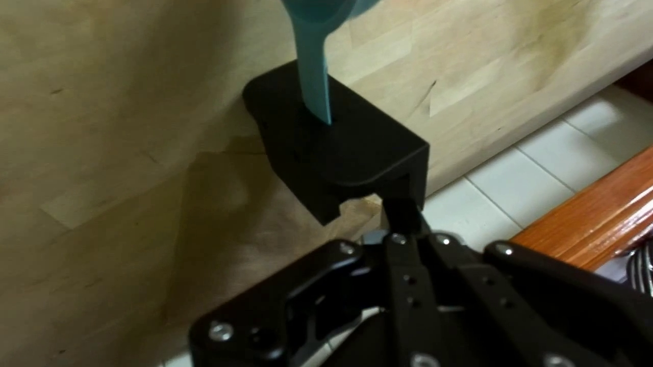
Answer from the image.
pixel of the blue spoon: (312, 67)
